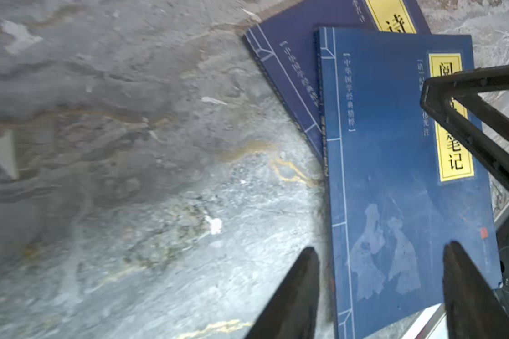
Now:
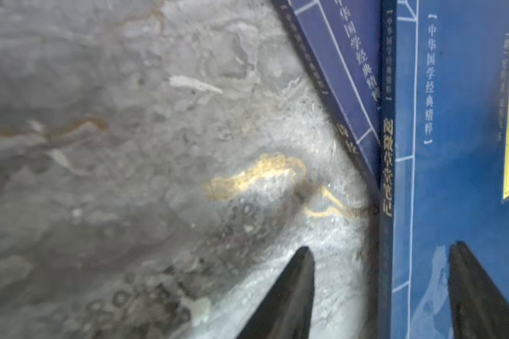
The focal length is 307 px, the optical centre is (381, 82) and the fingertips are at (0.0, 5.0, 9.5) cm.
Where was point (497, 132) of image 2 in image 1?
[424, 129]
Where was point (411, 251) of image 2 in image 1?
[345, 199]
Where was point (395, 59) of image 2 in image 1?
[322, 81]
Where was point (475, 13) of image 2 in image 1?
[385, 49]
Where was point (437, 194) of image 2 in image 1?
[366, 167]
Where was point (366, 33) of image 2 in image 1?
[308, 68]
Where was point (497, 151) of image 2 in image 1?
[427, 142]
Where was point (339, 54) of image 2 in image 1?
[290, 81]
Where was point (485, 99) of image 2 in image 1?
[407, 105]
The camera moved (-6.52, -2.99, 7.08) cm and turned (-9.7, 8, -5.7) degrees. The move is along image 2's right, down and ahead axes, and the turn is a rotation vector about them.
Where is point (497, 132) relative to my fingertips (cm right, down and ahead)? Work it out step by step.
Same point in image 1: (424, 129)
Lens distortion: small
Without the rotation = (424, 129) rotated by (9.7, -8, 5.7) degrees = (378, 78)
Disparity in x = 378 - 497 = -119 px
Pixels from centre = 378 - 381 = -3 px
Depth = (focal length × move right - pixels from centre × move ahead) / disparity = (307 × (-6.52) - (-3) × 7.08) / (-119) = (-2001.64 - (-21.24)) / (-119) = -1980.4 / (-119) = 16.6 cm
Right of the camera ≈ 6.3 cm
Down from the camera ≈ 2.5 cm
From the fingertips = (right, down, depth) - fingertips = (6.3, 2.5, 16.6) - (0.0, 5.0, 9.5) = (6.3, -2.5, 7.1) cm
Between the fingers? no
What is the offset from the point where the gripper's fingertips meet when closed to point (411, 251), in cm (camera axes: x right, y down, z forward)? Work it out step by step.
Same point in image 1: (345, 199)
Lens distortion: small
Without the rotation = (345, 199) rotated by (9.7, -8, 5.7) degrees = (294, 139)
Disparity in x = 294 - 411 = -117 px
Pixels from centre = 294 - 381 = -87 px
Depth = (focal length × move right - pixels from centre × move ahead) / disparity = (307 × (-6.52) - (-87) × 7.08) / (-117) = (-2001.64 - (-615.96)) / (-117) = -1385.68 / (-117) = 11.8 cm
Right of the camera ≈ 1.1 cm
Down from the camera ≈ 6.1 cm
From the fingertips = (right, down, depth) - fingertips = (1.1, 6.1, 11.8) - (0.0, 5.0, 9.5) = (1.1, 1.1, 2.3) cm
Between the fingers? no
